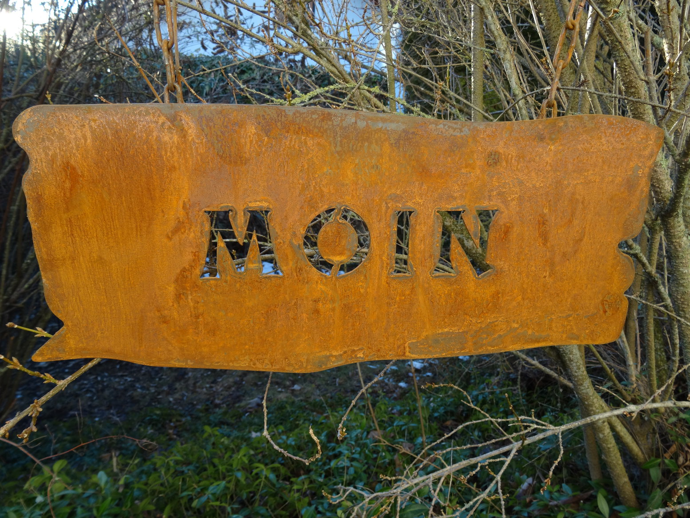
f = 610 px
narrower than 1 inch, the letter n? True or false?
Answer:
false
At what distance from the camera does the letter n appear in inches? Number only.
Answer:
17.3
